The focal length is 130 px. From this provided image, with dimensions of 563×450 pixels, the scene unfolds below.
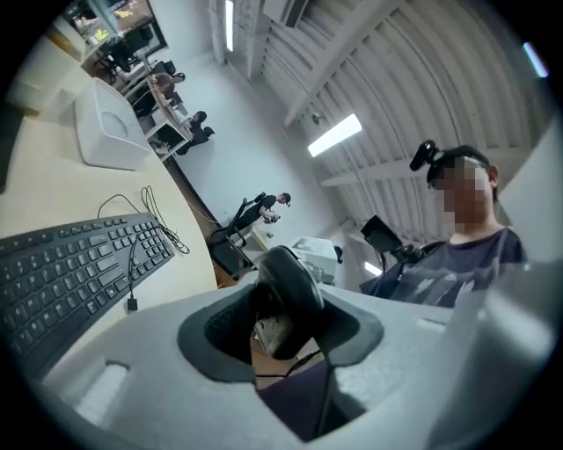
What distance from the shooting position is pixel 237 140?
2.588 m

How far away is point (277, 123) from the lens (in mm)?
2687

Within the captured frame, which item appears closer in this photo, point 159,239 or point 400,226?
point 159,239

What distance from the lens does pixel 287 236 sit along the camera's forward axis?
127.12 inches

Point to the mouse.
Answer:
(290,285)

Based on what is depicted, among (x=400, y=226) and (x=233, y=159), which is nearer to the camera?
(x=400, y=226)

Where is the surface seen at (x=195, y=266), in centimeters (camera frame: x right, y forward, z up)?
(-25.3, 34.6, -13.5)

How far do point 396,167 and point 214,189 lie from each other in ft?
10.697

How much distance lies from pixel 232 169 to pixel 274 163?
0.919 meters

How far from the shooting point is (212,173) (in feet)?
8.547

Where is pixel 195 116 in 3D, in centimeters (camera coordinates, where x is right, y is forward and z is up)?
(-154.0, 178.7, 190.7)

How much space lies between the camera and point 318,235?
3.416m

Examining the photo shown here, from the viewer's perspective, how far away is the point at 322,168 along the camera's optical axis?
3.101 m

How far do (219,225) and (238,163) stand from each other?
4.737 ft

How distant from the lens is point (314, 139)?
107.37 inches

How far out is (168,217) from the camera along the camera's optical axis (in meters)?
0.349

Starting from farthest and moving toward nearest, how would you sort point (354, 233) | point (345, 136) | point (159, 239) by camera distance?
1. point (354, 233)
2. point (345, 136)
3. point (159, 239)

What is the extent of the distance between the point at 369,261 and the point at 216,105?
5.797 metres
